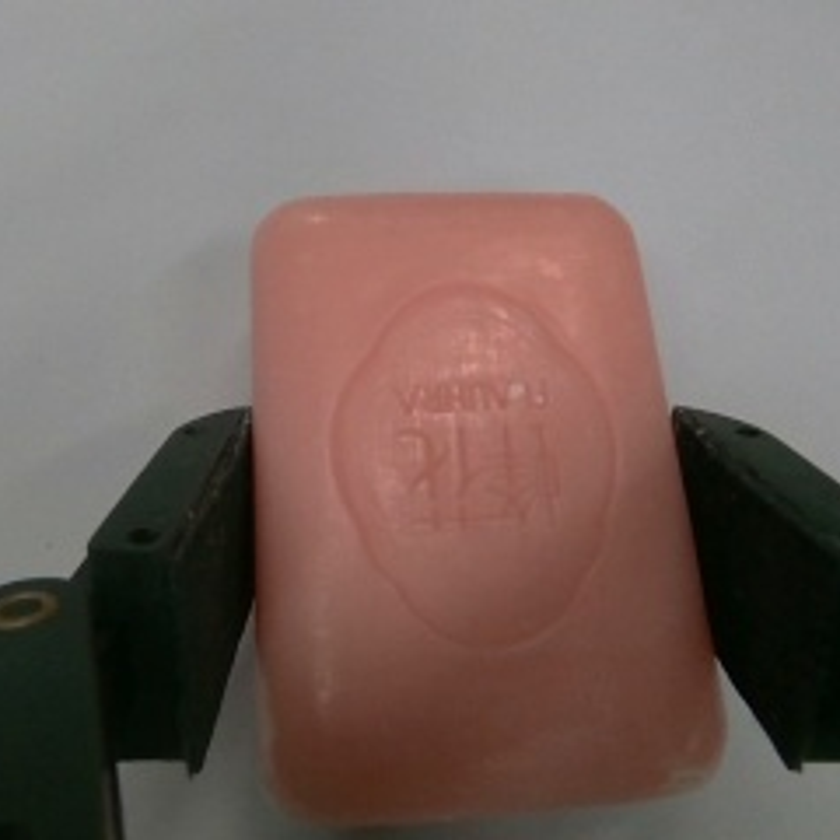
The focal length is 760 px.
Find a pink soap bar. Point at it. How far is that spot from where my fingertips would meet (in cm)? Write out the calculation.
Where the fingertips would meet: pixel (446, 470), depth ≈ 11.4 cm
Pink soap bar: pixel (488, 638), depth ≈ 7.8 cm
Ahead = object depth - fingertip depth = 7.8 - 11.4 = -3.6 cm
Right of the fingertips ≈ 0.1 cm
Down from the fingertips ≈ 1.5 cm
Total distance = √(ahead² + right² + down²) = √((-3.6)² + 0.1² + 1.5²) = 3.9 cm
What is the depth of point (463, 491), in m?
0.08
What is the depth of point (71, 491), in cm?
11.4
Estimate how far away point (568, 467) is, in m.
0.08
